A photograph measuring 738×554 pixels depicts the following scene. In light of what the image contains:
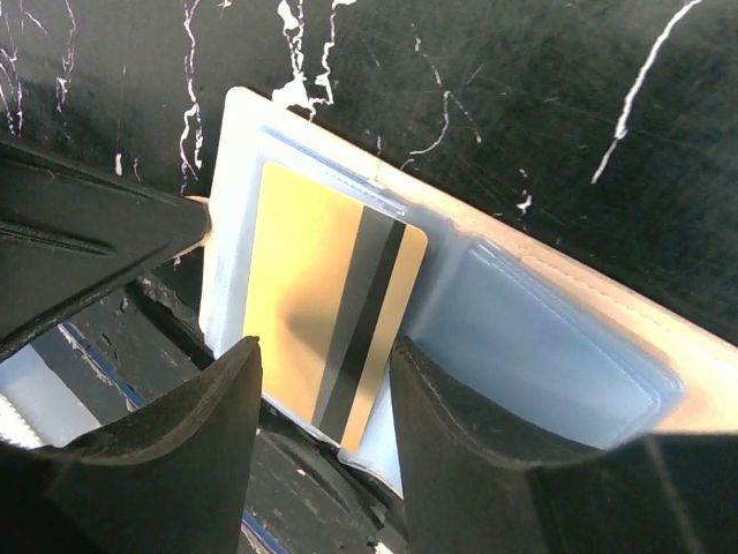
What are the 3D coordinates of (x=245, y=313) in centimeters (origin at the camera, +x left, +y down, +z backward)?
(4.4, 1.3, -17.5)

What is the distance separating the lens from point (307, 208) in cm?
14.8

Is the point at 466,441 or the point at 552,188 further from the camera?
the point at 552,188

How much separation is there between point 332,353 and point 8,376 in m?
0.376

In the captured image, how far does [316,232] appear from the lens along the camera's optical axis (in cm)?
14.8

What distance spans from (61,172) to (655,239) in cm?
15.6

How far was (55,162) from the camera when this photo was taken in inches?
5.37

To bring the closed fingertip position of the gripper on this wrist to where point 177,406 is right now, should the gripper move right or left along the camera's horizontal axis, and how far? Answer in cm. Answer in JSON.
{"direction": "left", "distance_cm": 2.1}

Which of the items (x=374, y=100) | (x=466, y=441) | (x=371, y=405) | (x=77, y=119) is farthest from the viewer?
(x=77, y=119)

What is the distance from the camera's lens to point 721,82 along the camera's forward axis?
0.314ft

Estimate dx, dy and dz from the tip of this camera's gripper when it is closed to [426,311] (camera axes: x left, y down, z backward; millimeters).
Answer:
(-29, -11, 5)

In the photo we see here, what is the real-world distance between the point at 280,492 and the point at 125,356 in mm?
115

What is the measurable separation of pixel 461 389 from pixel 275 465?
152 millimetres

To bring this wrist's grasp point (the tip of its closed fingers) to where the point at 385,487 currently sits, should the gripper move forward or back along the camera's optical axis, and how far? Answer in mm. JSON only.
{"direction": "forward", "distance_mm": 46}

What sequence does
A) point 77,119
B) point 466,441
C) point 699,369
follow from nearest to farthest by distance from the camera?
point 466,441 → point 699,369 → point 77,119

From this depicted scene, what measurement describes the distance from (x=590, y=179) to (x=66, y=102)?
21.2 centimetres

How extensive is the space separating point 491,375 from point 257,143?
0.317 ft

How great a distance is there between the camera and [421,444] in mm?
99

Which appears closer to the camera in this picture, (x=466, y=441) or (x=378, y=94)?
(x=466, y=441)

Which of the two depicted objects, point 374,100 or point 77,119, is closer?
point 374,100

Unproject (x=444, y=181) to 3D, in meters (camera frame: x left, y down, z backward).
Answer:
(-0.019, -0.024, -0.131)

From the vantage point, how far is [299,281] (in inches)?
6.19

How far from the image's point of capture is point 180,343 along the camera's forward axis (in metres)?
0.237

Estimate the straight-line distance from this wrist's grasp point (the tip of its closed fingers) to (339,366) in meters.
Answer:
0.015

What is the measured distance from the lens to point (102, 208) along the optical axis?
14.9 centimetres

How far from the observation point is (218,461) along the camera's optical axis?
9.0 centimetres

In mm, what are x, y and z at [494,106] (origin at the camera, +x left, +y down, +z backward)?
(-29, -39, -118)
